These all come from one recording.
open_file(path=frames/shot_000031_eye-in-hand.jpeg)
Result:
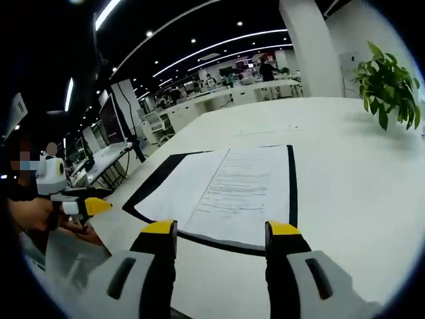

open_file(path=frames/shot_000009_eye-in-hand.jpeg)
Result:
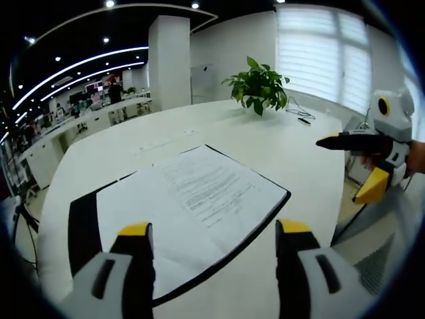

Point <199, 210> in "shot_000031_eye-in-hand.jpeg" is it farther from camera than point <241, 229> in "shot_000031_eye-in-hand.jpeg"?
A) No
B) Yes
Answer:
B)
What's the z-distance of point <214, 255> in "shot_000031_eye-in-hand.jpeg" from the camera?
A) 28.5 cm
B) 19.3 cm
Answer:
B)
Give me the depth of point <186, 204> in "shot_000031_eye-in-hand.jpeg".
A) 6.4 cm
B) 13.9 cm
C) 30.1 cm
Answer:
C)
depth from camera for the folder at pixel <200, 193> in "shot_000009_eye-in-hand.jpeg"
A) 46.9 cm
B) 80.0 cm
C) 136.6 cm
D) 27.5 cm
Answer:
D)
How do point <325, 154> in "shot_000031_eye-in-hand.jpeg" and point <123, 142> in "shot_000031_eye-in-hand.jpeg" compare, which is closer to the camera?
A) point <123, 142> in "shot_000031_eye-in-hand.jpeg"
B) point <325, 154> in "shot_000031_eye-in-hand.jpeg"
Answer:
B)
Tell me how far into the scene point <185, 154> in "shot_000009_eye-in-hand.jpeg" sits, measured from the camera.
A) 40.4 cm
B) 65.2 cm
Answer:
A)
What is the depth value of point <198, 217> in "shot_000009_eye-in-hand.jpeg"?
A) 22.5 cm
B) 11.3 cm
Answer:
A)
